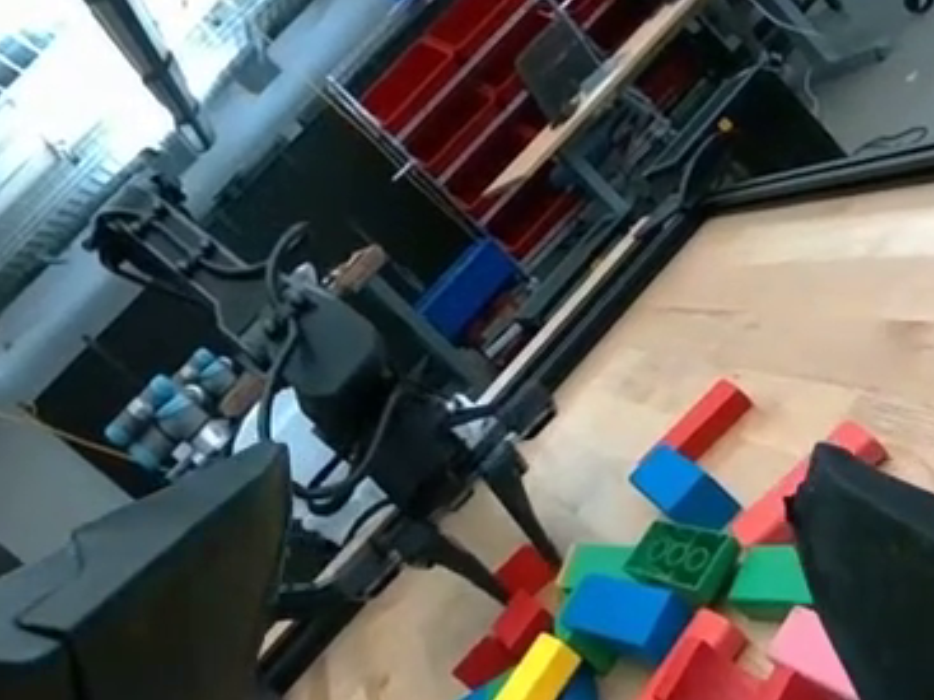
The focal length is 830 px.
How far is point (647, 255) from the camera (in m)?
0.80
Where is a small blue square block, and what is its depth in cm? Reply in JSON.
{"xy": [675, 482], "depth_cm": 43.0}
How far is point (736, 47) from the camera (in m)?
3.86
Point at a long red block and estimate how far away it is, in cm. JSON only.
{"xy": [759, 528], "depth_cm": 37.3}
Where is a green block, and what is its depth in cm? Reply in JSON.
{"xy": [769, 581], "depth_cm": 34.3}
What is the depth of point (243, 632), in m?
0.09
